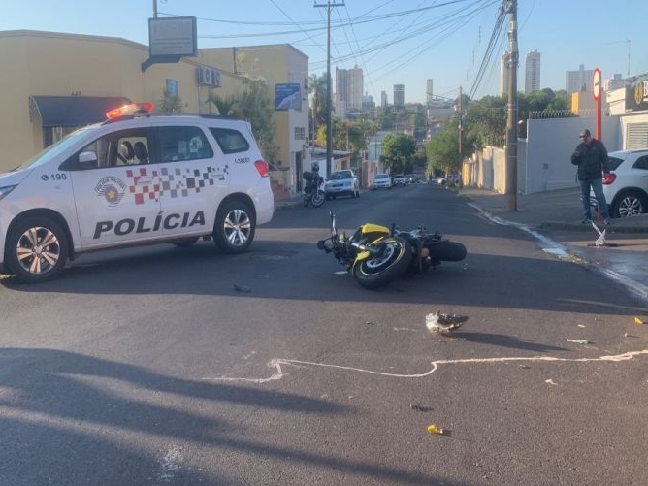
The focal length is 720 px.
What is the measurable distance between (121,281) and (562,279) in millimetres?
5416

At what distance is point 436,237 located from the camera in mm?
9019

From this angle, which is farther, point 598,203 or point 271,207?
point 598,203

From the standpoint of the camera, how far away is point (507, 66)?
20948mm

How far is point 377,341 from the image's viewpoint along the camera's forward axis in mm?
6206

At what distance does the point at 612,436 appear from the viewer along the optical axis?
4.31 metres

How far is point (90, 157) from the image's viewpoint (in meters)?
9.14

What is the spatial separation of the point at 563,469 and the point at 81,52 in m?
22.2

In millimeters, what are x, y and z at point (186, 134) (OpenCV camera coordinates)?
(-1963, -1554, 10342)

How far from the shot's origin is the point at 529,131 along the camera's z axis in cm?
3288

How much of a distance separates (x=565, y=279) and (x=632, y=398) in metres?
4.17

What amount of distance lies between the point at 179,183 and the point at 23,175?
2121mm

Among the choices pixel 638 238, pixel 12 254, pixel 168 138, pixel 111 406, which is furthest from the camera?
pixel 638 238

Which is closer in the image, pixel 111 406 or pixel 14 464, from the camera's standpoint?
pixel 14 464

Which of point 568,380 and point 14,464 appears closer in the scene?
point 14,464

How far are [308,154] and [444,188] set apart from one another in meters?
16.4

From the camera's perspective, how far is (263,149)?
38.7 meters

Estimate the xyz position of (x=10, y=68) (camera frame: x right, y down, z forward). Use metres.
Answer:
(-9.48, -5.27, 21.77)

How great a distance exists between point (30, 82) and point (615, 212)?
16.9 m

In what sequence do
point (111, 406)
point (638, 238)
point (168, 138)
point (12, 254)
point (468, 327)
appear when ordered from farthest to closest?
1. point (638, 238)
2. point (168, 138)
3. point (12, 254)
4. point (468, 327)
5. point (111, 406)

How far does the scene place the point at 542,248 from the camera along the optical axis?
483 inches

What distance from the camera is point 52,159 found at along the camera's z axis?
29.7ft

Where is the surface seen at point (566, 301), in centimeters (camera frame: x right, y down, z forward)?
(258, 62, 775)
